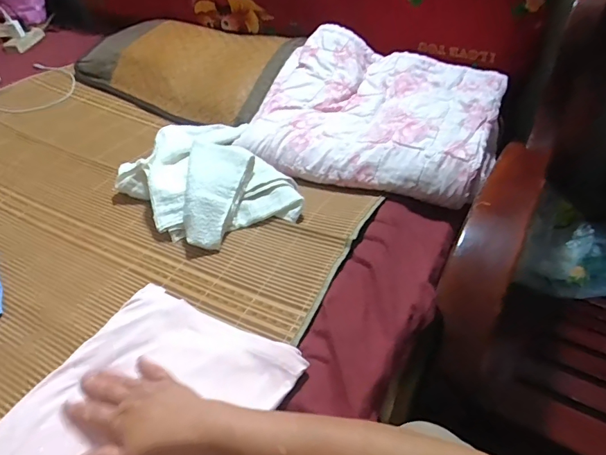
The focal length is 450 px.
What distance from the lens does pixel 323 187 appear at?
0.779 meters

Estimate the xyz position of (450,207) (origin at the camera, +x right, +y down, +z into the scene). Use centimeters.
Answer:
(23.7, -3.2, 72.2)

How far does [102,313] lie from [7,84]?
858 millimetres

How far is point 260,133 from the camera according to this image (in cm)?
83.5

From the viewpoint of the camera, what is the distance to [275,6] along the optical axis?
3.560 feet

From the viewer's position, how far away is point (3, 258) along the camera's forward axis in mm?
703

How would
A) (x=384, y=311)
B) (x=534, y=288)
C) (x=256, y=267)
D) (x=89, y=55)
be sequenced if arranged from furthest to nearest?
(x=89, y=55) > (x=534, y=288) > (x=256, y=267) > (x=384, y=311)

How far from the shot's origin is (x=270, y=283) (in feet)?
2.060

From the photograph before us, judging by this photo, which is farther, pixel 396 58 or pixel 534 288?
pixel 396 58

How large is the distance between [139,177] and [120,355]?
35.1cm

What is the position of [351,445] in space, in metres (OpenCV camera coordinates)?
(0.041, 0.184, 0.380)

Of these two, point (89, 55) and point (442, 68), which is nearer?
point (442, 68)

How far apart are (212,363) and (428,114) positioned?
54.2 cm

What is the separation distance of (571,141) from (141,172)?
0.827 meters

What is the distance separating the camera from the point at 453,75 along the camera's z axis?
884mm

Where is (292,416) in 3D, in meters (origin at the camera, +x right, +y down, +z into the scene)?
(-0.010, 0.175, 0.416)

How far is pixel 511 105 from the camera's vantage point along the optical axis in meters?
0.981

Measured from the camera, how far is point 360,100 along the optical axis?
2.854ft

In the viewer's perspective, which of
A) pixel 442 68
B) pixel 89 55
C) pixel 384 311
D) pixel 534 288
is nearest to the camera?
pixel 384 311

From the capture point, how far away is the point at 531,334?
68.9 cm

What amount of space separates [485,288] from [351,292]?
17.0 cm

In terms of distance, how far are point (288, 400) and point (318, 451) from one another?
125 millimetres

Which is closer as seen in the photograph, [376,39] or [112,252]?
[112,252]
